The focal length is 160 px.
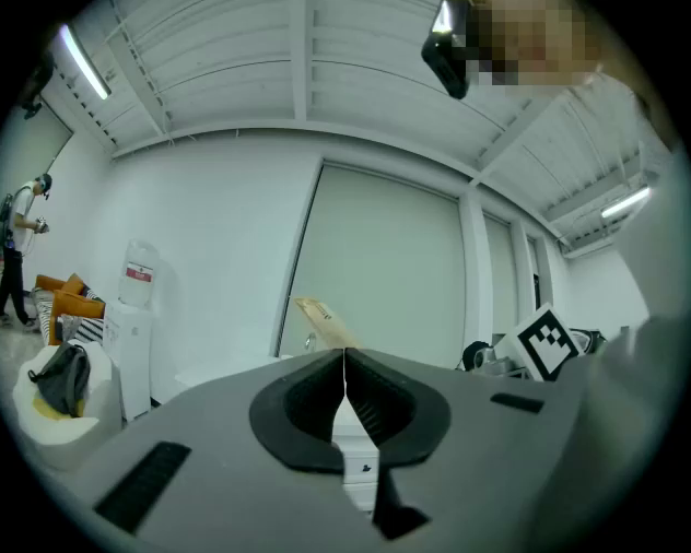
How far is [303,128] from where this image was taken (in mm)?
1191

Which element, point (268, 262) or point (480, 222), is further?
point (480, 222)

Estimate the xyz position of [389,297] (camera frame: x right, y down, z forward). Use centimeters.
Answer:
(33.8, 16.4, 123.2)

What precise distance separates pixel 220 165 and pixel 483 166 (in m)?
2.62

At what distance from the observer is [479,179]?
1.35 metres

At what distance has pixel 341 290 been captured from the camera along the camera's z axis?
47.02 inches

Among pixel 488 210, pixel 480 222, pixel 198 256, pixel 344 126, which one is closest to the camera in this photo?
pixel 198 256

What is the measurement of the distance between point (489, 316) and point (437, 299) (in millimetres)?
527

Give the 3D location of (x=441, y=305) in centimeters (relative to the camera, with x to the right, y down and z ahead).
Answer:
(81.3, 24.9, 128.0)

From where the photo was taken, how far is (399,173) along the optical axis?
4.837ft

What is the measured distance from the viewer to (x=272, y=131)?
1.32 metres

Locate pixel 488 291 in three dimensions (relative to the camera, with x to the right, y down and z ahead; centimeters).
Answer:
(129.8, 13.9, 122.6)

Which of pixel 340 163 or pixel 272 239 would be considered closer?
pixel 272 239

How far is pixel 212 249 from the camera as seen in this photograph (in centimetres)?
97.8

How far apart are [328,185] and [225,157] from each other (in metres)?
1.07

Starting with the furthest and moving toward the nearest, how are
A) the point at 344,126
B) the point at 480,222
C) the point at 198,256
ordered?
the point at 480,222
the point at 344,126
the point at 198,256

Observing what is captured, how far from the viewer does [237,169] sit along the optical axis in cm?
115.2

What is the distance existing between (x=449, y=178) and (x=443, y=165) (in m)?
0.21

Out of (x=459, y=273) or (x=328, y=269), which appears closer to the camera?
(x=328, y=269)

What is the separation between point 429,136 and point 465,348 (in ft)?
6.57

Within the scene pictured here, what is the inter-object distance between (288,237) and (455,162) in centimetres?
174.8

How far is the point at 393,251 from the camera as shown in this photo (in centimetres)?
132.9

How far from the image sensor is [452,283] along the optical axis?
4.421 ft
